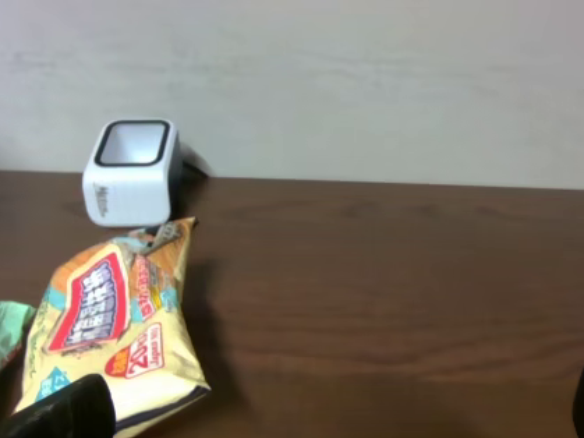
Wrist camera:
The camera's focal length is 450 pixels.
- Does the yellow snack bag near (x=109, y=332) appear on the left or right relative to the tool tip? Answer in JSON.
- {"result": "left"}
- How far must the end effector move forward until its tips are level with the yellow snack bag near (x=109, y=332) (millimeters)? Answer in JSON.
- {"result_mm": 157}
